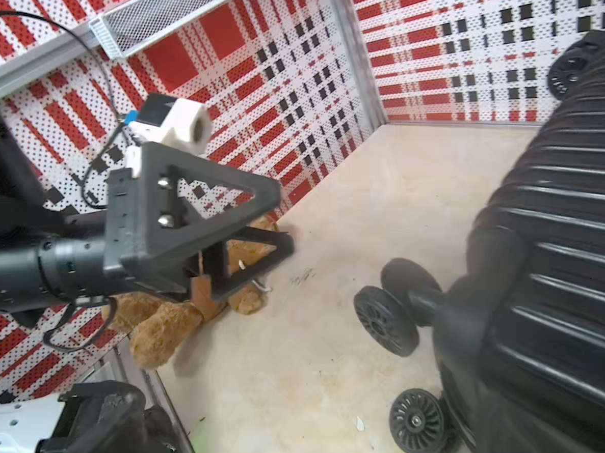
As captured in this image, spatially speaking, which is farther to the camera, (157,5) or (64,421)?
(157,5)

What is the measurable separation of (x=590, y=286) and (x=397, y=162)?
61.9 cm

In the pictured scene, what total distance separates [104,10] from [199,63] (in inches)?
6.32

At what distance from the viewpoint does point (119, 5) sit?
54.9 centimetres

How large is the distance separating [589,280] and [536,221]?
48mm

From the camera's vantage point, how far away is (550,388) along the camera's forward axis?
13.9 cm

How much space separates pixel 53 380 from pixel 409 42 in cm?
93.8

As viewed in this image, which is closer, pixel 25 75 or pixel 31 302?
pixel 31 302

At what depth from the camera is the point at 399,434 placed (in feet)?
1.02

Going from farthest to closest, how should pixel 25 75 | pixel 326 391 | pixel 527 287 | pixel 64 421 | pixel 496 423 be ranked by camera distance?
pixel 25 75 → pixel 326 391 → pixel 64 421 → pixel 527 287 → pixel 496 423

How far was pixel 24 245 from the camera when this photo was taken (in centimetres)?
22.1

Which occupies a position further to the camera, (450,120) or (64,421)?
(450,120)

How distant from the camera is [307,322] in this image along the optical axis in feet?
1.68

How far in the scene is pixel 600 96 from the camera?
262 mm

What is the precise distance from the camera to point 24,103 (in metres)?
0.52

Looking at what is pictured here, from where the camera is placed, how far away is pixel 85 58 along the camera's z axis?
0.55 meters

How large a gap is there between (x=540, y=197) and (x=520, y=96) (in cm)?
53.7

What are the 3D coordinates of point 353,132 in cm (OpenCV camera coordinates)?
(13.6, -23.1, 90.8)

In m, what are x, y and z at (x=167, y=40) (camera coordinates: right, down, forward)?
(-0.235, -0.303, 0.607)

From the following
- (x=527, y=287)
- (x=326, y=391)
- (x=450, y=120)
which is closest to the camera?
(x=527, y=287)

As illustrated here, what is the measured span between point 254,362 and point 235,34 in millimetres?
566

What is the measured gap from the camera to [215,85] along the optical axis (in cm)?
67.4

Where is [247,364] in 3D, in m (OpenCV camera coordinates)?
(-0.080, 0.189, 0.500)
